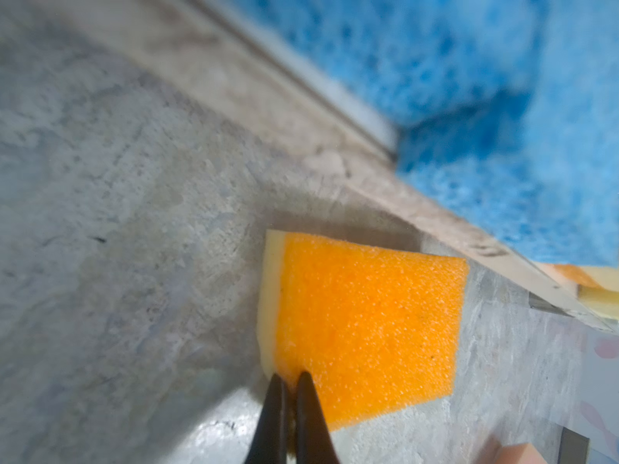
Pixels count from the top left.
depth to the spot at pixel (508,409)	28.5 centimetres
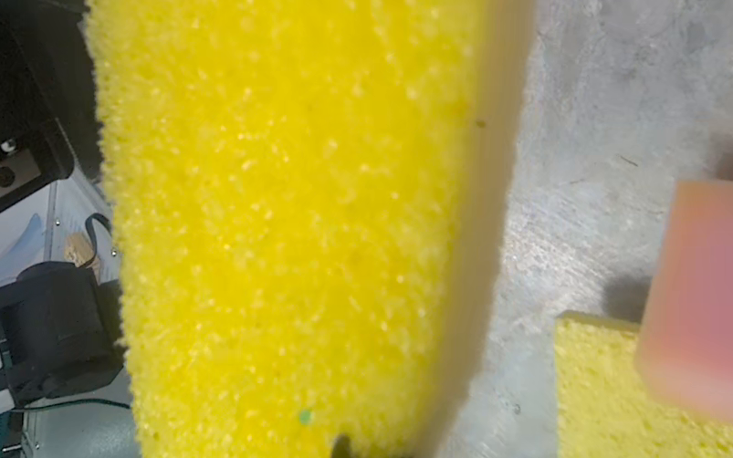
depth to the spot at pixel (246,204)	9.4 centimetres
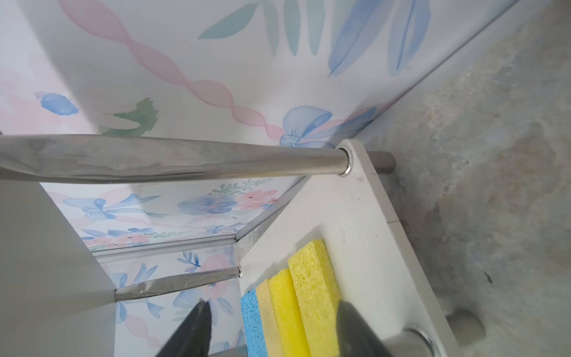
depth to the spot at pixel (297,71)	22.7 centimetres
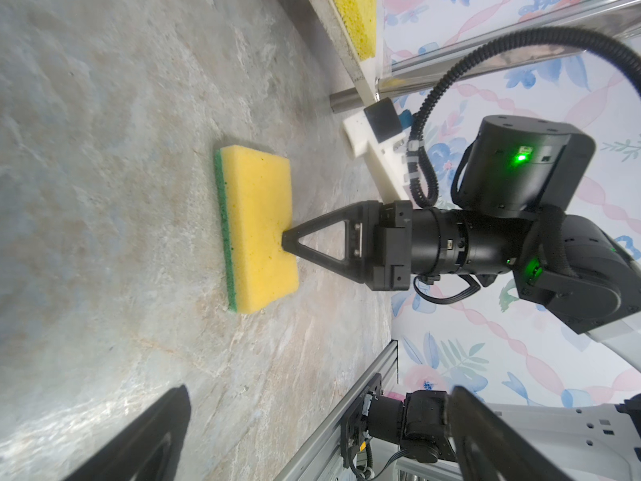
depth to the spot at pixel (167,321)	16.4 centimetres
